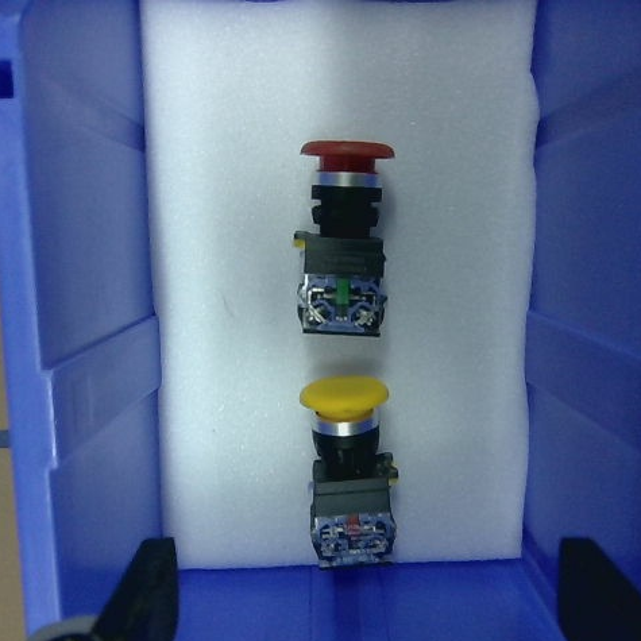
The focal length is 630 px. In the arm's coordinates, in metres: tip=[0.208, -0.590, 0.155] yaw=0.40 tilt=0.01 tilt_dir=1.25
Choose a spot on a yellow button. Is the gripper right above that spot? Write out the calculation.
Yellow button: pixel (343, 398)
Spot straight below the gripper: (354, 438)
Offset right in the image ≈ -0.004 m
Offset up in the image ≈ 0.017 m
Image right, in the arm's axes = (cos(yaw), sin(yaw)) = (cos(0.40), sin(0.40)) = (0.921, 0.389)
Image up, in the arm's axes = (-sin(yaw), cos(yaw)) = (-0.389, 0.921)
Move = offset right × image right + offset up × image up = -0.004 × (0.921, 0.389) + 0.017 × (-0.389, 0.921) = (-0.010, 0.014) m
Target = tip + move = (0.208, -0.590) + (-0.010, 0.014) = (0.198, -0.576) m
Length of the move = √((-0.010)² + 0.014²) = 0.017 m
Lined up (within 0.02 m)? 0.017 < 0.02, so yes
